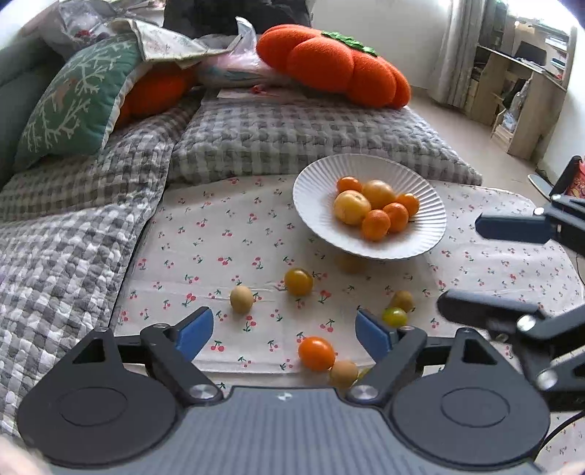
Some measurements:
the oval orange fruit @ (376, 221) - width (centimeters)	3.2
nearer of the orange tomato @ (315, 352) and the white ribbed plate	orange tomato
